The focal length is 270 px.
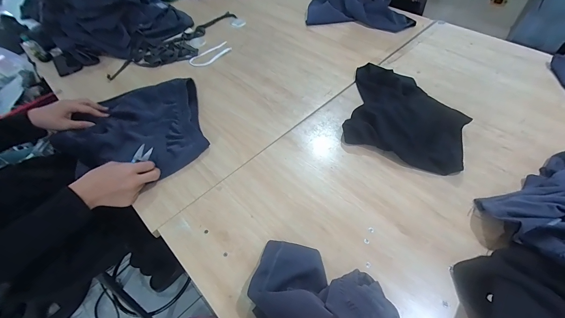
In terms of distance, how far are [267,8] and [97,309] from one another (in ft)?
4.86

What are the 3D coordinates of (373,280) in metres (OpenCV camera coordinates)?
(0.154, 0.206, 0.459)

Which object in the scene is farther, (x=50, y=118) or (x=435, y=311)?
(x=50, y=118)

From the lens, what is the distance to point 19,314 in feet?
3.70

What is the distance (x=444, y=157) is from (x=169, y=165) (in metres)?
0.64

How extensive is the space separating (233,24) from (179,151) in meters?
0.68

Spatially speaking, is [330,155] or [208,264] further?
[330,155]

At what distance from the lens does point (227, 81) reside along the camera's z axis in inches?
32.90

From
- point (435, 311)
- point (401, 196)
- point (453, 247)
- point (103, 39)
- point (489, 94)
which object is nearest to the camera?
point (435, 311)

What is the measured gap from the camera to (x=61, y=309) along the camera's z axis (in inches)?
45.07

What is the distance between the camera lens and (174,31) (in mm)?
1050

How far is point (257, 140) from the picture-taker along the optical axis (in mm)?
692

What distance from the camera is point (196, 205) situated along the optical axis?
1.947 feet

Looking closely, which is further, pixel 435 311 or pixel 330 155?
pixel 330 155

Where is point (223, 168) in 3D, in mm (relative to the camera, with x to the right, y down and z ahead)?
(-141, 22, 649)

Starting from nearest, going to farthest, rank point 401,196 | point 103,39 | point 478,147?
point 401,196 < point 478,147 < point 103,39

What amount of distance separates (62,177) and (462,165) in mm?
984

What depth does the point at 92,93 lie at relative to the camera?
2.902ft

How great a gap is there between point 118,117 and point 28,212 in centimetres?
34.6

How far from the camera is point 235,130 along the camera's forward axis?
71.1cm

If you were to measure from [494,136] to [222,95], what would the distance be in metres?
0.72

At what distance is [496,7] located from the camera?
4.976 ft

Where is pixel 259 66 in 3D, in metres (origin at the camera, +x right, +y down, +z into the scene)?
(-0.078, -0.309, 0.901)
